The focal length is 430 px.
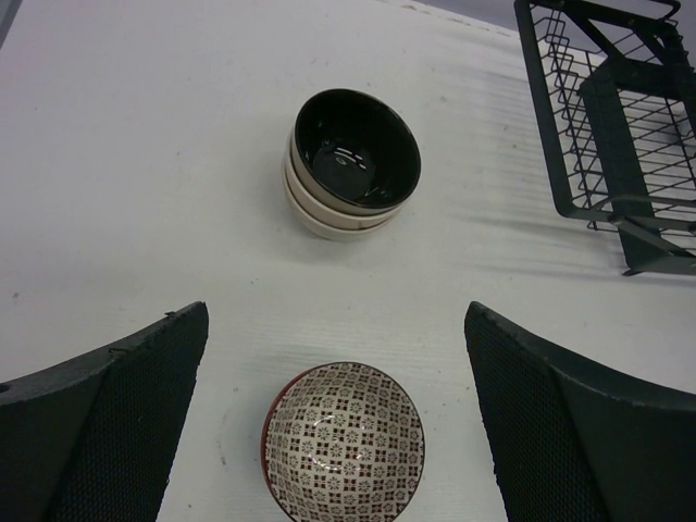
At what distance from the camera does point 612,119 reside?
52.2 centimetres

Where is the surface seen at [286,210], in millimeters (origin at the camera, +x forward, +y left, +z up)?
(428, 69, 54)

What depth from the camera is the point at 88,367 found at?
9.2 cm

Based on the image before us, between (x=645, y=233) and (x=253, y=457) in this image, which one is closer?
(x=253, y=457)

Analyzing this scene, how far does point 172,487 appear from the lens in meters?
0.323

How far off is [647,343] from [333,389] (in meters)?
0.397

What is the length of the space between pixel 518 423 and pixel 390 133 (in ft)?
1.039

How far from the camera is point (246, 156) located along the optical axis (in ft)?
1.428

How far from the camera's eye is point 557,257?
1.650 feet

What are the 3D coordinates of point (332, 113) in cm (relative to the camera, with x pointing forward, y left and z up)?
(37.0, 2.0, 13.2)

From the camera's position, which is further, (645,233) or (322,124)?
(645,233)

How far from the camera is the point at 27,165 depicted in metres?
0.374

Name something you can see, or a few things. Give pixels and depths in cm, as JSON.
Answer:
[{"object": "reddish-brown patterned bowl", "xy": [346, 444], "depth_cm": 34.5}]

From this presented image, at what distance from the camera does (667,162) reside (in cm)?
61.2

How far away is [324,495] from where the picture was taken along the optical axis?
0.319 m

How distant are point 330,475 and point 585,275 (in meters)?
0.377

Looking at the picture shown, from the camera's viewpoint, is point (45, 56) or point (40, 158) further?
point (45, 56)

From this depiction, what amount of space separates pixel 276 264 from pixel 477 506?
0.947ft
